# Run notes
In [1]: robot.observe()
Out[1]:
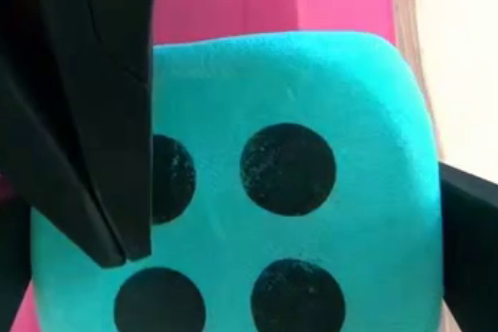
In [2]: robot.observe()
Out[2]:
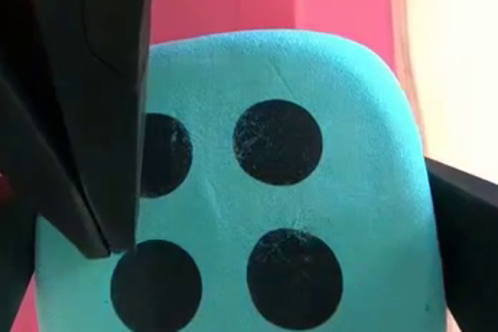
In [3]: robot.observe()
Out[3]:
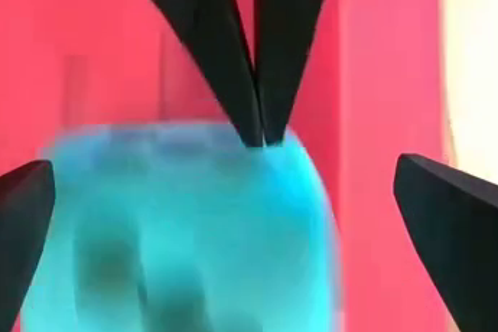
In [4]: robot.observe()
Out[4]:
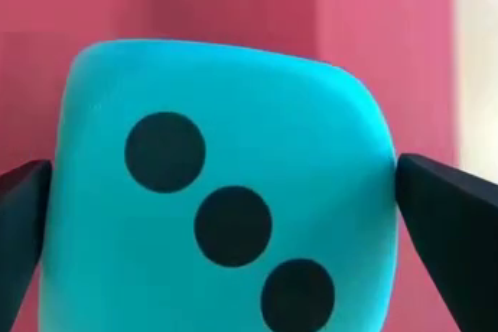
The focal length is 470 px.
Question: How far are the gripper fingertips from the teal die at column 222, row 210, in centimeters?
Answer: 1.3 centimeters

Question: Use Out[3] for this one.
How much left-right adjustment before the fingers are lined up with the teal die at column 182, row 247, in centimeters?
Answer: left 1.3 centimeters

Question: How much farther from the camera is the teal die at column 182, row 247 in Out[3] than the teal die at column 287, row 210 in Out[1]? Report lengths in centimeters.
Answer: 3.8 centimeters

